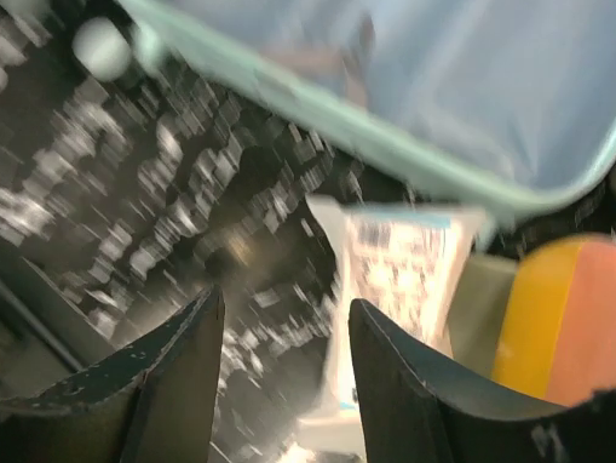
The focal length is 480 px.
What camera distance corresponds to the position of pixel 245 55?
1.070 ft

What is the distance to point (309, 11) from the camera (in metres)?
0.439

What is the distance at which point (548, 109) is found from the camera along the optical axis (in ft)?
1.319

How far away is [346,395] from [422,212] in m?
0.114

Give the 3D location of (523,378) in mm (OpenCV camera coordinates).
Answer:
(112, 77, 248)

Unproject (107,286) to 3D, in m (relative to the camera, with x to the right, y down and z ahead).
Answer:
(-0.187, 0.051, 0.430)

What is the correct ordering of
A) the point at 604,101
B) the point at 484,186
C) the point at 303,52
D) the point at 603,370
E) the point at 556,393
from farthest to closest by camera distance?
the point at 303,52 → the point at 604,101 → the point at 484,186 → the point at 556,393 → the point at 603,370

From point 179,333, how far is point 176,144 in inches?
14.60

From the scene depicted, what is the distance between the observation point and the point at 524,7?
424 millimetres

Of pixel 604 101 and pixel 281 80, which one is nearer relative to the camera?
pixel 281 80

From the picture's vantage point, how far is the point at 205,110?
1.489ft

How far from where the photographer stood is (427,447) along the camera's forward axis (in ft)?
0.213

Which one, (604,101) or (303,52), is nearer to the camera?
(604,101)

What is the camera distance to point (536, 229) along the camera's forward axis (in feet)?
1.338

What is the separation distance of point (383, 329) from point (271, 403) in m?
0.316

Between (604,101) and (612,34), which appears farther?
(612,34)

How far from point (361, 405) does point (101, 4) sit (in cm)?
50.9

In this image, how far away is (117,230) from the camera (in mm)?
439

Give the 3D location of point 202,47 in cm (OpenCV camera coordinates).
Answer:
(-8.0, -13.9, 36.0)

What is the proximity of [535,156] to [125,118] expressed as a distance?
374 millimetres

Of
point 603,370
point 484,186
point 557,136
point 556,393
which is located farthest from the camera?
point 557,136

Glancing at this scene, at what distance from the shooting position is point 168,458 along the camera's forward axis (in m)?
0.086

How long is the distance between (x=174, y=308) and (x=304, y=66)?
0.245 m
